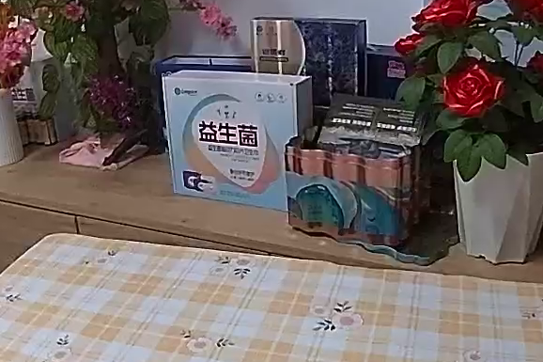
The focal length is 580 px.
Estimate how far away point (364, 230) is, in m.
0.905
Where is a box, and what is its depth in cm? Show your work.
Pixel: (233, 124)
Edges: (230, 203), (239, 71)
Size in the image = sqrt((239 - 230)^2 + (203 - 71)^2) = 132 px
Physical size: about 24.6 cm
Depth = focal length * physical size / size in the image = 580 * 24.6 / 132 = 108.1 cm
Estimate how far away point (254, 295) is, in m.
0.748
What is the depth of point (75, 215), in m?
1.110
